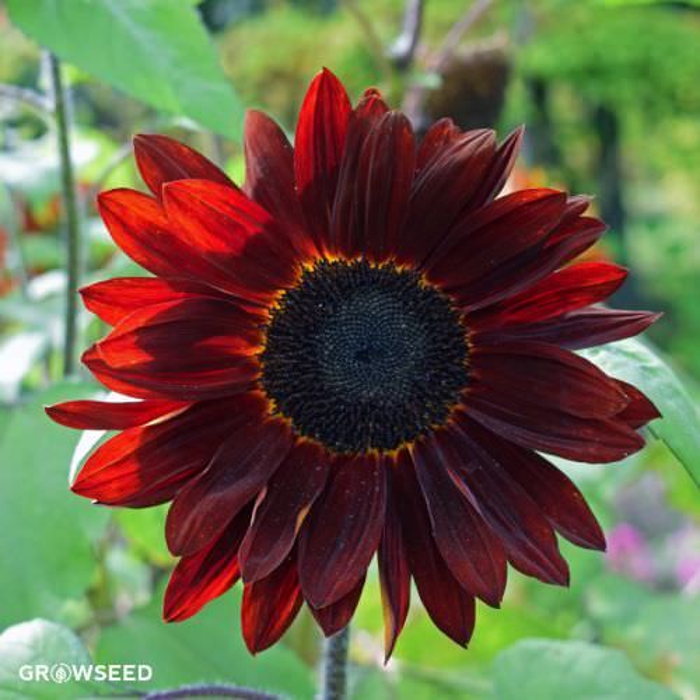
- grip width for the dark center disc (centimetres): 5
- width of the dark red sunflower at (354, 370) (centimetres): 14
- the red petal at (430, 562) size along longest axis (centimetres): 5
